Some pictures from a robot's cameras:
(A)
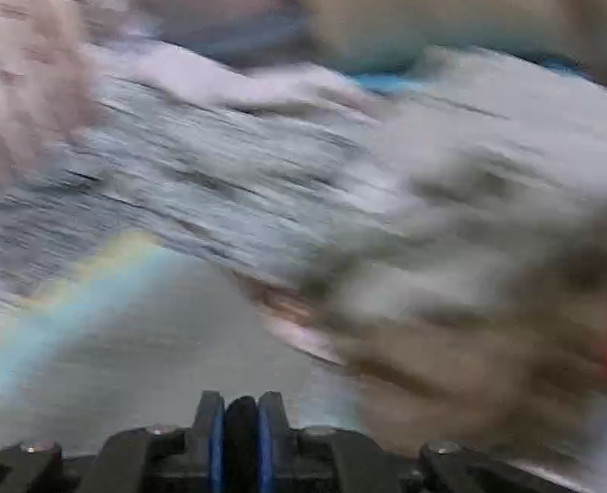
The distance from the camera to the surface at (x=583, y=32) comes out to 42.3 cm.
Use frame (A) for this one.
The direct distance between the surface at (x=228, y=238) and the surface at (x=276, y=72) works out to 26.3 cm.
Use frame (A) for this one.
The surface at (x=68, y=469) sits 7.9 cm from the camera.
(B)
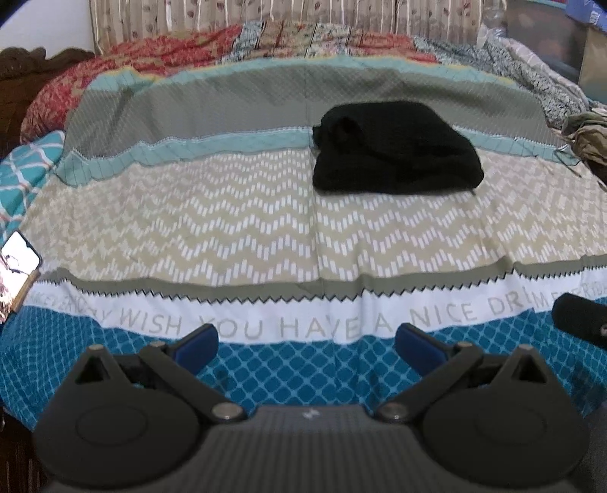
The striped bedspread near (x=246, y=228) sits 29.7 cm from the camera.
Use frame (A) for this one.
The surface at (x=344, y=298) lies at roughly 37.6 cm from the camera.
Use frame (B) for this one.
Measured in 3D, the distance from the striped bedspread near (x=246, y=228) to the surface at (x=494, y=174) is 36.0 cm.
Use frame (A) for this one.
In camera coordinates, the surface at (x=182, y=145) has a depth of 82.4 cm.
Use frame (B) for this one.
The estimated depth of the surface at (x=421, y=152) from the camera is 31.3 cm.
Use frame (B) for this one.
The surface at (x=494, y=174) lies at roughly 34.3 cm from the camera.
